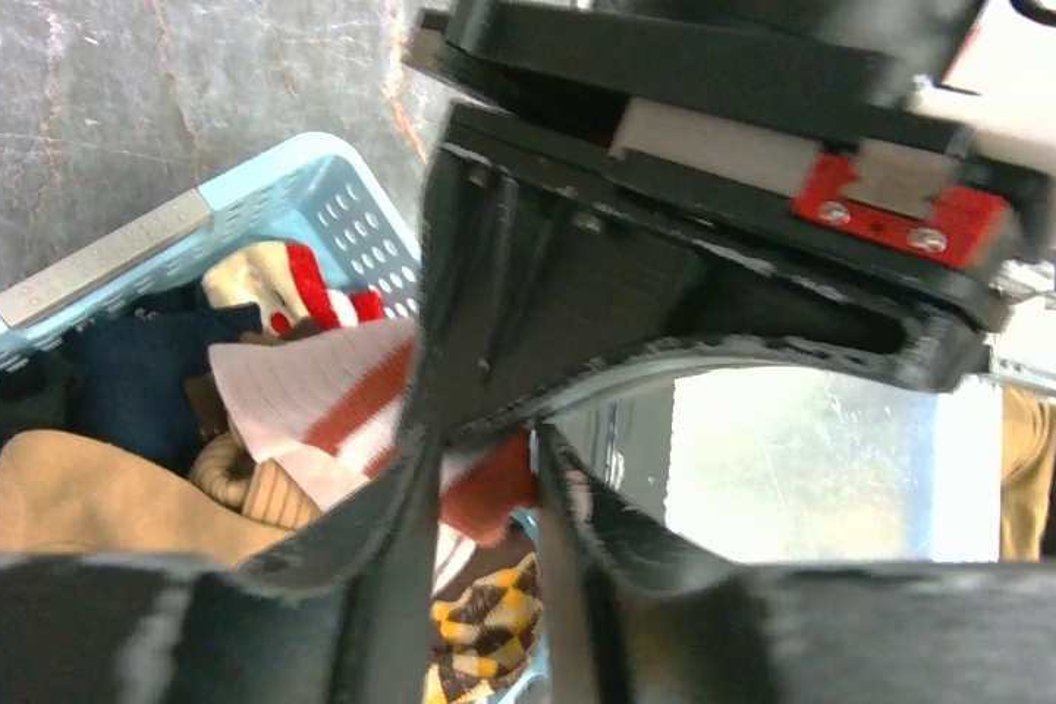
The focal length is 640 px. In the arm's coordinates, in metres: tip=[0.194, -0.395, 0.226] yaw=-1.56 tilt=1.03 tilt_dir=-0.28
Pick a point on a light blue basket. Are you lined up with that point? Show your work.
Light blue basket: pixel (19, 323)
Spot straight below the gripper: (485, 433)
Offset right in the image ≈ -0.118 m
Offset up in the image ≈ 0.036 m
Image right, in the arm's axes = (cos(yaw), sin(yaw)) = (cos(-1.56), sin(-1.56)) = (0.011, -1.000)
Image up, in the arm's axes = (-sin(yaw), cos(yaw)) = (1.000, 0.011)
Move = offset right × image right + offset up × image up = -0.118 × (0.011, -1.000) + 0.036 × (1.000, 0.011) = (0.035, 0.118) m
Goal = tip + move = (0.194, -0.395) + (0.035, 0.118) = (0.229, -0.277) m
Distance to move = √(0.035² + 0.118²) = 0.123 m
Lined up (within 0.02 m)? 0.123 ≥ 0.02, so no
